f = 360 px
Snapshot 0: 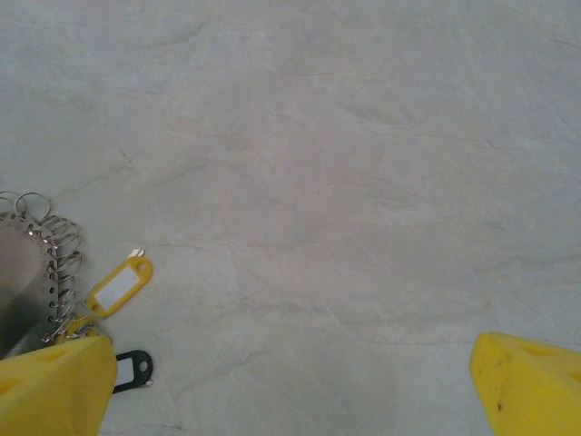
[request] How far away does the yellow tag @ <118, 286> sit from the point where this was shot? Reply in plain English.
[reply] That's 244 mm.
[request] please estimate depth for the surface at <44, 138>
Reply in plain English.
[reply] 293 mm, roughly.
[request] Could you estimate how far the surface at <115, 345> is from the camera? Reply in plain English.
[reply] 232 mm from the camera.
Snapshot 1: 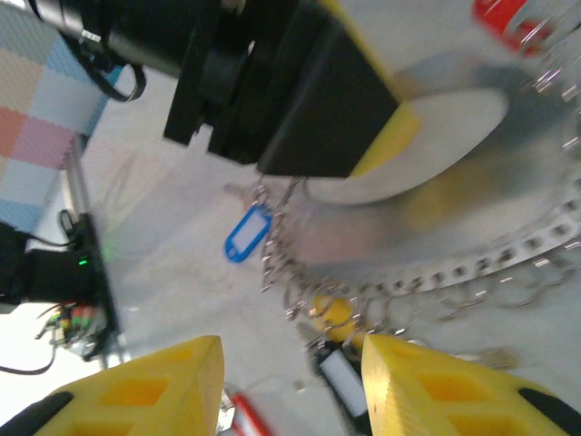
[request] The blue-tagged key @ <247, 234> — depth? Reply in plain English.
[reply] It's roughly 256 mm from the lens.
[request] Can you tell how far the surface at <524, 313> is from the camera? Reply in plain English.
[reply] 137 mm or so.
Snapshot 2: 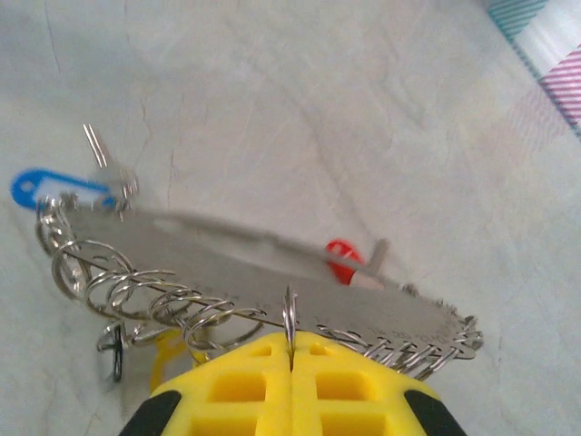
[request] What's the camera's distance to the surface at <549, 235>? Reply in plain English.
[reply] Roughly 302 mm.
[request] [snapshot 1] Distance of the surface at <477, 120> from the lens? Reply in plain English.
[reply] The camera is 163 mm from the surface at <477, 120>.
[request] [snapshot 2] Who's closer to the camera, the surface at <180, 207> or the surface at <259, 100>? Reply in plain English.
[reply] The closer one is the surface at <180, 207>.
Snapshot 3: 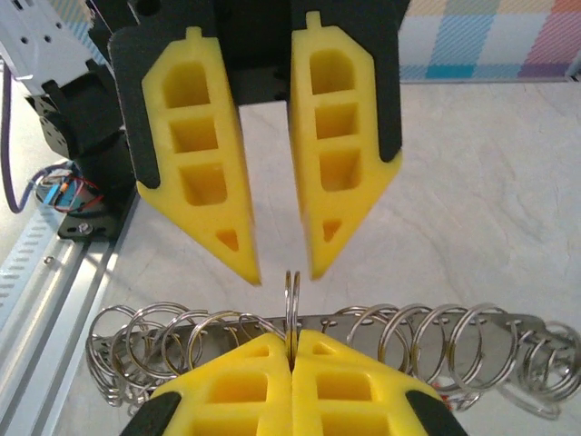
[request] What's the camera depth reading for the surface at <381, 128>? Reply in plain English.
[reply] It's 88 mm away.
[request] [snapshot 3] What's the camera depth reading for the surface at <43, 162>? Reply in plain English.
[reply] About 502 mm.
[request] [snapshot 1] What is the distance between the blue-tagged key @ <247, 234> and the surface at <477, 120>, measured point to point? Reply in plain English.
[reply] About 159 mm.
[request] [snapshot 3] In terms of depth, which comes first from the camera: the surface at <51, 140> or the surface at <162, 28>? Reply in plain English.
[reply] The surface at <162, 28> is closer to the camera.
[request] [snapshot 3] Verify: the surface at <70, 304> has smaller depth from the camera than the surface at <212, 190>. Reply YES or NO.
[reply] NO.
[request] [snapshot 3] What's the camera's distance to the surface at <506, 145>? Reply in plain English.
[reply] 491 mm, roughly.
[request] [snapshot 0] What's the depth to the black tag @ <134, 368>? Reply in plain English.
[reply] Around 225 mm.
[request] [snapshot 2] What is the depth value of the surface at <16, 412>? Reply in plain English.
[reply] It's about 137 mm away.
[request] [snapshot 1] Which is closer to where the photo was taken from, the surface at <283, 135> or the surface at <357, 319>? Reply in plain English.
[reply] I'd say the surface at <283, 135>.
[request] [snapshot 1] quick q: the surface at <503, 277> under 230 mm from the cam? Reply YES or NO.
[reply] YES.
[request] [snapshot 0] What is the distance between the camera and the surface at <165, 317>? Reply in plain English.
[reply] That's 235 mm.
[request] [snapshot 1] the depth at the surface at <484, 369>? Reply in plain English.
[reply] I'd estimate 70 mm.
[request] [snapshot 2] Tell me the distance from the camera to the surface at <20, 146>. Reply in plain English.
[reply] The surface at <20, 146> sits about 192 mm away.
